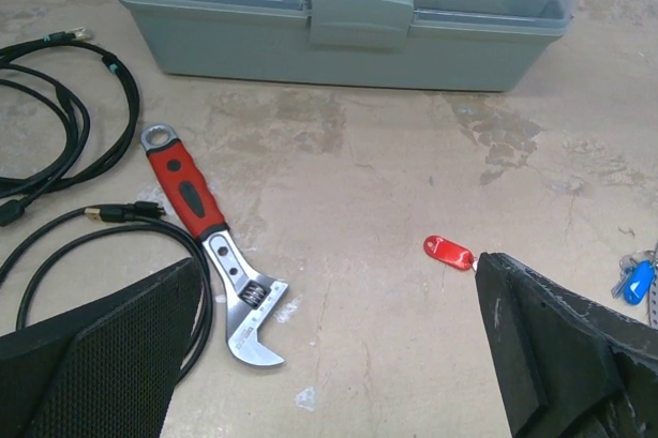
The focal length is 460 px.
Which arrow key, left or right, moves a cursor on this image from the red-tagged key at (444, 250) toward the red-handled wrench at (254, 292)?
Left
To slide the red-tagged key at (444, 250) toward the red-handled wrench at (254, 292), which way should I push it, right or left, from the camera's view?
Left
